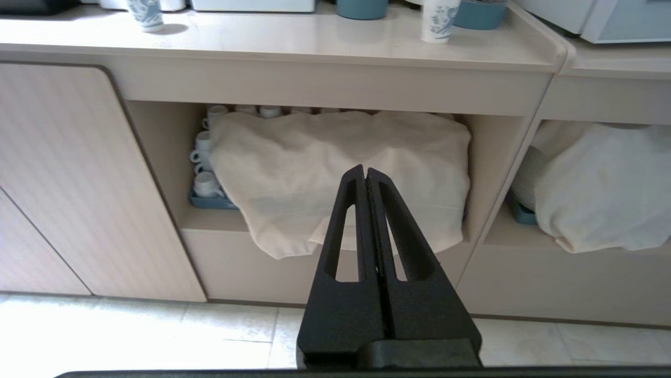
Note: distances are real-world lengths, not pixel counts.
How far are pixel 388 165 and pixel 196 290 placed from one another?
2.463 feet

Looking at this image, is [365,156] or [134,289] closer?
[365,156]

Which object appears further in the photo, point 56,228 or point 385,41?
point 56,228

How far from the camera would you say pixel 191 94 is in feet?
2.185

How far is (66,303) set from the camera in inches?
47.02

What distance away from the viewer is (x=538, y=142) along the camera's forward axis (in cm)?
87.8

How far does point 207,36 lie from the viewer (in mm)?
658

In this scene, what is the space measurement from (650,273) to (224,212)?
1.222 metres

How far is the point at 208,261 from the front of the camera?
40.49 inches

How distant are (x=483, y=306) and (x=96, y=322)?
129.6 centimetres

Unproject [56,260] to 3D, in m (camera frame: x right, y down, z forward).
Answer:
(-0.863, 0.212, 1.051)

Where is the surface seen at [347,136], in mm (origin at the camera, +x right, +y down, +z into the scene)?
(30, -146, 911)

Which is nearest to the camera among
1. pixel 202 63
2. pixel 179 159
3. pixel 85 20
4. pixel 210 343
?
pixel 202 63

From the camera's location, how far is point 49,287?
116.4cm

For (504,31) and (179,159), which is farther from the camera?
(179,159)

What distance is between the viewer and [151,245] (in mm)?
974

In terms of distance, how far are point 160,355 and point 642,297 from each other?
150.5 cm

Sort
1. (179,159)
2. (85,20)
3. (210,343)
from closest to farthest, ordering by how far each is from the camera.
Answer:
1. (85,20)
2. (179,159)
3. (210,343)

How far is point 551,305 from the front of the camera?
3.612ft

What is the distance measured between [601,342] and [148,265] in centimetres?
148.1

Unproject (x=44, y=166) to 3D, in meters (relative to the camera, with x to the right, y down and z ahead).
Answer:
(-0.683, -0.059, 0.798)

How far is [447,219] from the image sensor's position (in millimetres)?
920

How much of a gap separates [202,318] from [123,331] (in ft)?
0.834
